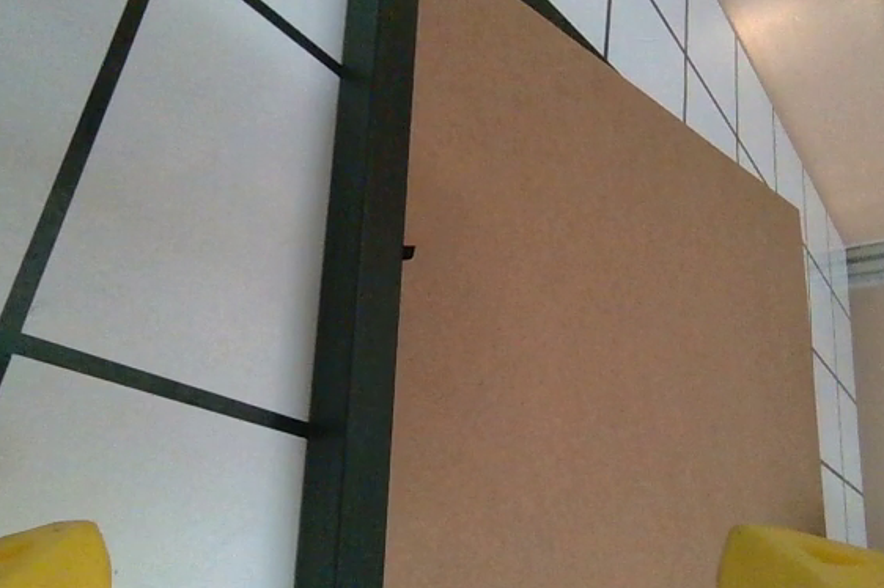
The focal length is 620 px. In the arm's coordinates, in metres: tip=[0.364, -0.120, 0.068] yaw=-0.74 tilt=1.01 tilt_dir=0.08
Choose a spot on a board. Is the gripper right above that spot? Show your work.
Board: pixel (612, 387)
Spot straight below the gripper: (212, 525)
Offset right in the picture ≈ 0.148 m
Offset up in the picture ≈ 0.039 m
Picture right, in the arm's axes = (cos(yaw), sin(yaw)) = (cos(-0.74), sin(-0.74)) = (0.738, -0.674)
Picture up, in the arm's axes = (-sin(yaw), cos(yaw)) = (0.674, 0.738)
Move = offset right × picture right + offset up × picture up = 0.148 × (0.738, -0.674) + 0.039 × (0.674, 0.738) = (0.136, -0.071) m
Target = tip + move = (0.364, -0.120) + (0.136, -0.071) = (0.500, -0.191) m
Length of the move = √(0.136² + (-0.071)²) = 0.153 m
Lined up (within 0.02 m)? 0.153 ≥ 0.02, so no
